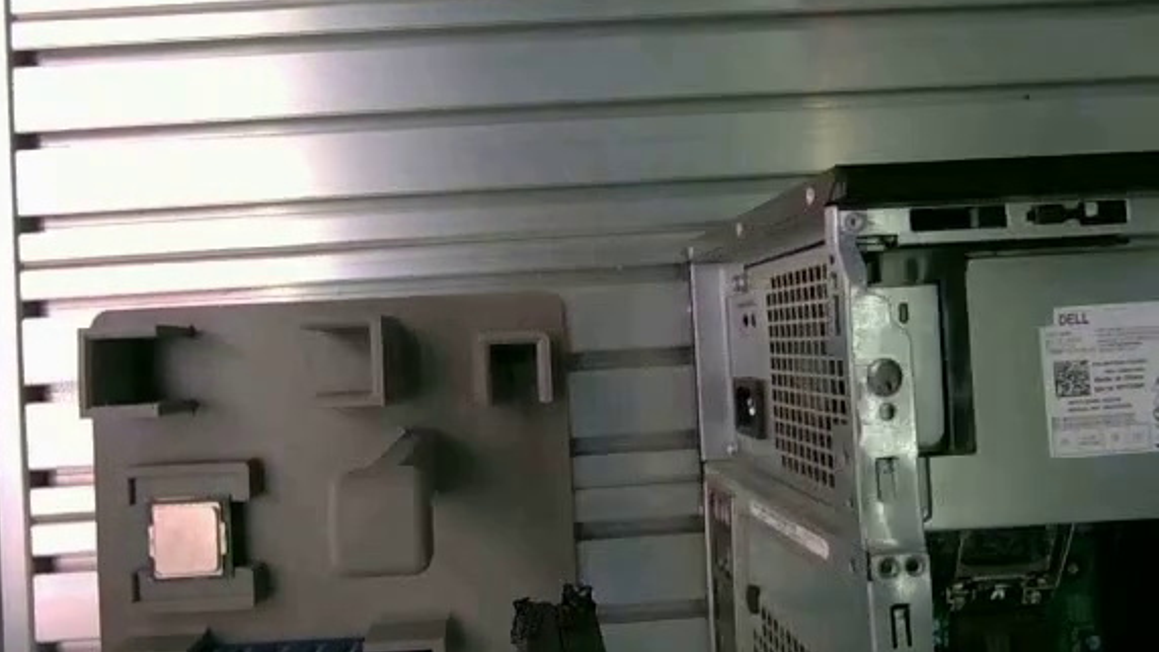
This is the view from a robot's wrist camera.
Prompt: Distance from the cpu located at (187, 539) to the computer case located at (817, 436)? No need to be exact.
Response: 27 cm

Prompt: How wide is the cpu located at (187, 539), so I know how far to open the claw? No need to be exact.
Response: 3 cm

Prompt: What's the depth of the computer case located at (817, 436) in this frame? No need to be exact.
Response: 27 cm

Prompt: What's the distance to the plate located at (469, 497) from the camera position? No need to be exact.
Response: 37 cm

Prompt: Tell me how far into the scene the cpu located at (187, 539) sits, measured from the camera. No need to be exact.
Response: 35 cm

